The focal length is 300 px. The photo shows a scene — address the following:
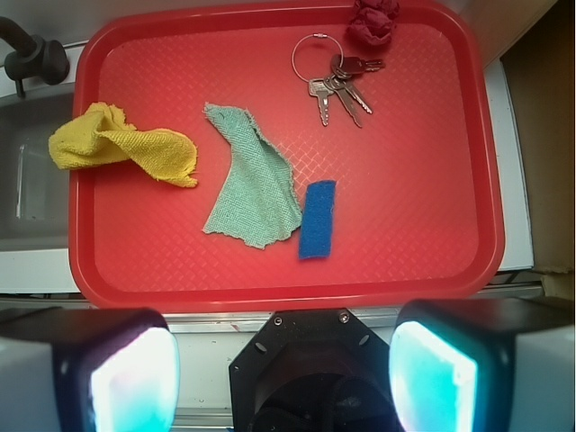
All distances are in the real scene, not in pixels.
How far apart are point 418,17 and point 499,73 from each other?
0.11 meters

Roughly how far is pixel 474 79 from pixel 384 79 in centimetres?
8.9

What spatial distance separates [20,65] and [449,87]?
449 millimetres

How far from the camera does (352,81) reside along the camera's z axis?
0.30 metres

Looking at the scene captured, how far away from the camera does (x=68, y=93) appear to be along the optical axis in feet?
1.06

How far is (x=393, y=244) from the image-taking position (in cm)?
28.1

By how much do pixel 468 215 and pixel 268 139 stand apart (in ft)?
0.69

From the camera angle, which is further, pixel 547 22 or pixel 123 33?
pixel 123 33

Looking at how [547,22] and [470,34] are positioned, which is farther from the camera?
[470,34]

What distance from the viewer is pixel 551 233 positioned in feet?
0.87

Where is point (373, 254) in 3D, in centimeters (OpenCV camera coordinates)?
(9.6, 3.2, 28.1)

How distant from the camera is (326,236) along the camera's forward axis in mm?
264

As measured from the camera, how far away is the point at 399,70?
11.76 inches

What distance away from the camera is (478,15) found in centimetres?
27.2

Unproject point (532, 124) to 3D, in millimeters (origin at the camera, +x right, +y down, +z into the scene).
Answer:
(263, -97, 276)

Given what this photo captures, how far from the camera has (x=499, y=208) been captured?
26.6 cm

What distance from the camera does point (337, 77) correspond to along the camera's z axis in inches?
11.71

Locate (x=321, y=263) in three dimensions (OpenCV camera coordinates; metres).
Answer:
(0.046, 0.041, 0.282)

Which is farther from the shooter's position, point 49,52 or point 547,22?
point 49,52

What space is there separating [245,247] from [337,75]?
197 mm

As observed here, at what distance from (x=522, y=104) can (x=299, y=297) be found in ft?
1.00
